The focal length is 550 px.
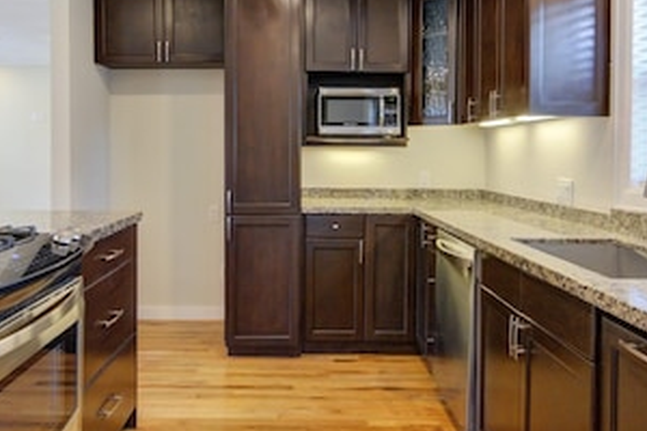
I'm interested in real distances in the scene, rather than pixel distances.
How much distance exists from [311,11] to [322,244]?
5.18ft

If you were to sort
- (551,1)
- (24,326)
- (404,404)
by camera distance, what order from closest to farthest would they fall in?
(24,326) → (551,1) → (404,404)

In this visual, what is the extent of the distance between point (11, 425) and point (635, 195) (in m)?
2.38

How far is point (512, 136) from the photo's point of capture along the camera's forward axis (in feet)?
11.6

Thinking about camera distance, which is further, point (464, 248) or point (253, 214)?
point (253, 214)

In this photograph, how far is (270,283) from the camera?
3.63 meters

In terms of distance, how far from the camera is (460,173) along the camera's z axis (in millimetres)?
4110

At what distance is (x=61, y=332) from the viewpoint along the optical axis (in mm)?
1685

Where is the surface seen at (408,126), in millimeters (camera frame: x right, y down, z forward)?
(592, -654, 3904)

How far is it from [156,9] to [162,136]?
975mm

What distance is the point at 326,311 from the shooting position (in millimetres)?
3697

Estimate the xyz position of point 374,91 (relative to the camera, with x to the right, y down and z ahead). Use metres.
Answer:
(0.34, -0.86, 3.72)

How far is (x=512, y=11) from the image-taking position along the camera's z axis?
2734mm

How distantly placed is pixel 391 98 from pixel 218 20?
133cm

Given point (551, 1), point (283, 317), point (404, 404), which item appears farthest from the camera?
point (283, 317)

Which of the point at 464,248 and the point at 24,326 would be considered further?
the point at 464,248

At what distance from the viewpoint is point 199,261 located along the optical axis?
434cm

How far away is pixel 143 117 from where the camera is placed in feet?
13.6

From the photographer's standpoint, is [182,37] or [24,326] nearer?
[24,326]

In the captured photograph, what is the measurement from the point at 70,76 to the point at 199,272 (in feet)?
5.84

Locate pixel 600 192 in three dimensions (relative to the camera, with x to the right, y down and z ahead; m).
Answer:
(1.25, -0.12, 2.59)

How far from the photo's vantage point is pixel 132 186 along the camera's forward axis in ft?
13.8

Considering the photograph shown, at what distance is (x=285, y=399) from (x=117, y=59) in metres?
2.53
